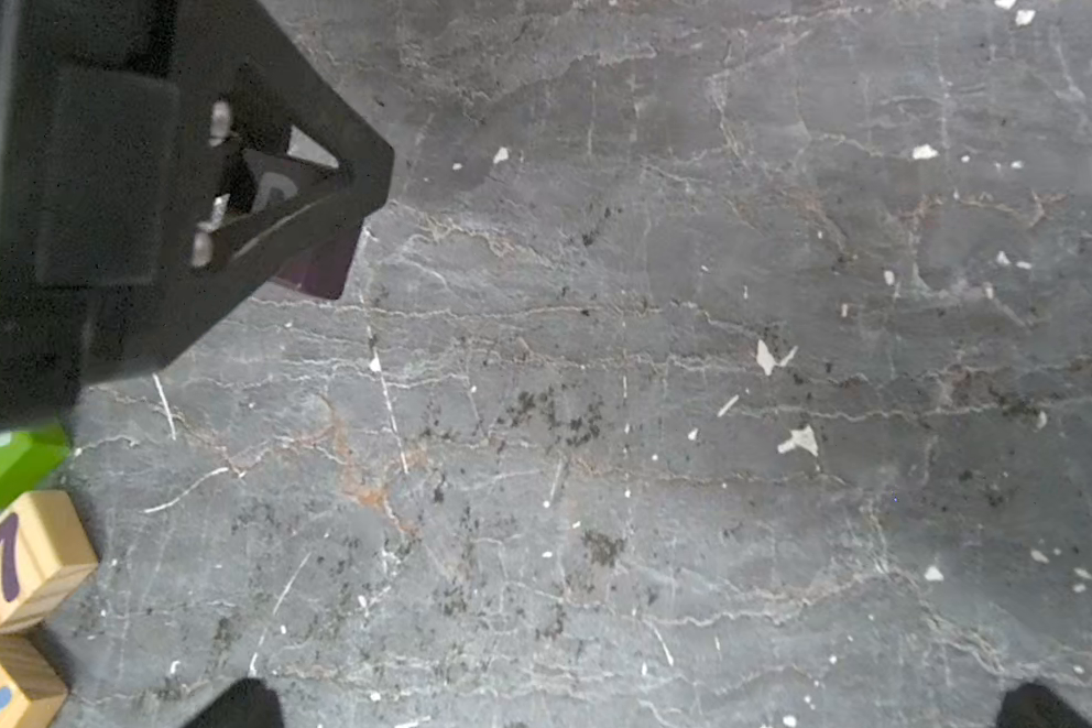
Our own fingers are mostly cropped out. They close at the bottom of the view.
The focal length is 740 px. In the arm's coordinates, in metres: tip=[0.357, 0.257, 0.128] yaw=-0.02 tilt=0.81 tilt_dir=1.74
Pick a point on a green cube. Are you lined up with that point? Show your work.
Green cube: pixel (1, 463)
Spot straight below the gripper: (736, 632)
Error right in the image ≈ -0.241 m
Error up in the image ≈ 0.044 m
Image right, in the arm's axes = (cos(yaw), sin(yaw)) = (cos(-0.02), sin(-0.02)) = (1.000, -0.020)
Image up, in the arm's axes = (-sin(yaw), cos(yaw)) = (0.020, 1.000)
Move = error right * image right + error up * image up = -0.241 * (1.000, -0.020) + 0.044 * (0.020, 1.000) = (-0.240, 0.049) m
New position = tip + move = (0.357, 0.257) + (-0.240, 0.049) = (0.117, 0.306) m
Length of the move = sqrt((-0.240)^2 + 0.049^2) = 0.245 m
Lined up (within 0.02 m)? 0.245 >= 0.02, so no
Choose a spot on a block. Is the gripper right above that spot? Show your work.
Block: pixel (1, 701)
Spot straight below the gripper: (736, 632)
Error right in the image ≈ -0.223 m
Error up in the image ≈ -0.022 m
Image right, in the arm's axes = (cos(yaw), sin(yaw)) = (cos(-0.02), sin(-0.02)) = (1.000, -0.020)
Image up, in the arm's axes = (-sin(yaw), cos(yaw)) = (0.020, 1.000)
Move = error right * image right + error up * image up = -0.223 * (1.000, -0.020) + (-0.022) * (0.020, 1.000) = (-0.223, -0.018) m
New position = tip + move = (0.357, 0.257) + (-0.223, -0.018) = (0.134, 0.239) m
Length of the move = sqrt((-0.223)^2 + (-0.018)^2) = 0.224 m
Lined up (within 0.02 m)? 0.224 >= 0.02, so no
